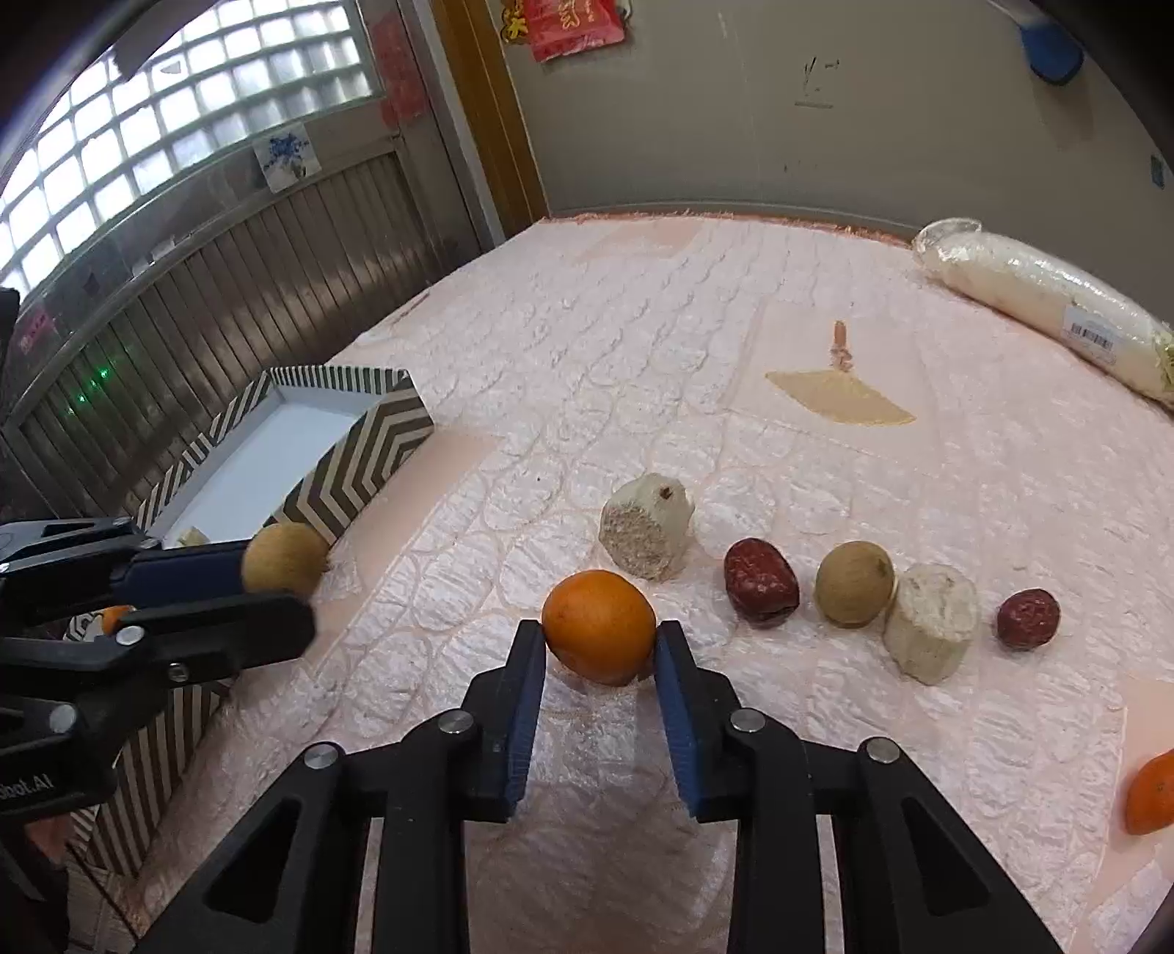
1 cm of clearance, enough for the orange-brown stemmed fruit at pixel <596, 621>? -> No
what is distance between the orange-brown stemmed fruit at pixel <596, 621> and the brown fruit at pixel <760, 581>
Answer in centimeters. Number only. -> 4.8
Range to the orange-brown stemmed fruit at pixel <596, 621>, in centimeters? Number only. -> 11.0
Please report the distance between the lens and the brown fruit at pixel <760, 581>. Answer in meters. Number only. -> 0.121
